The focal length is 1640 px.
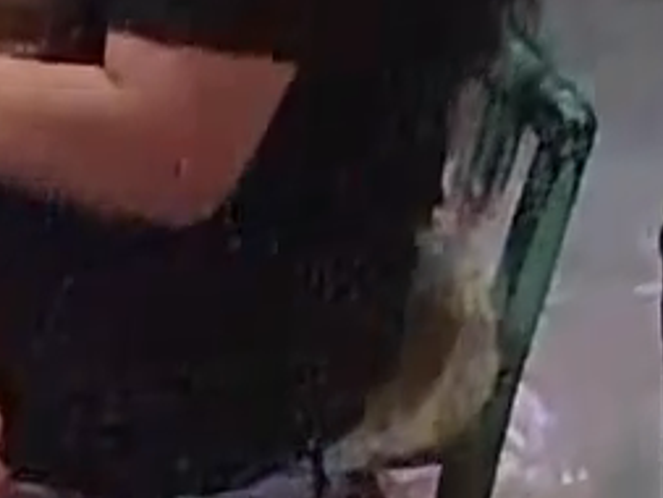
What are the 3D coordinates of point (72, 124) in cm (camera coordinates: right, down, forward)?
(-15.0, -7.2, 93.9)

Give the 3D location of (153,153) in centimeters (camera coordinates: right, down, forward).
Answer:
(-10.5, -5.6, 95.6)

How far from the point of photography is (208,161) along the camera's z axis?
3.157ft

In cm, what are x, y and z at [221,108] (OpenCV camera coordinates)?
(-6.3, -8.0, 92.9)

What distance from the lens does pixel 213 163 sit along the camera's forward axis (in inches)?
37.94

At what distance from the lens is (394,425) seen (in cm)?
118.3

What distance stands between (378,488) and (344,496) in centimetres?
2.7

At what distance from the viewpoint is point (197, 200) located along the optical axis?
0.998 meters

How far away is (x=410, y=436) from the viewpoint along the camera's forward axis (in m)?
1.200

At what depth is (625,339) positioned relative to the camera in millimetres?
1679

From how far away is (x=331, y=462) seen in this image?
3.867 ft

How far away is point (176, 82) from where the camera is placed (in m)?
0.909

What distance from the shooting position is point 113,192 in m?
0.999

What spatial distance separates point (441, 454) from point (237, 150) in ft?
1.215
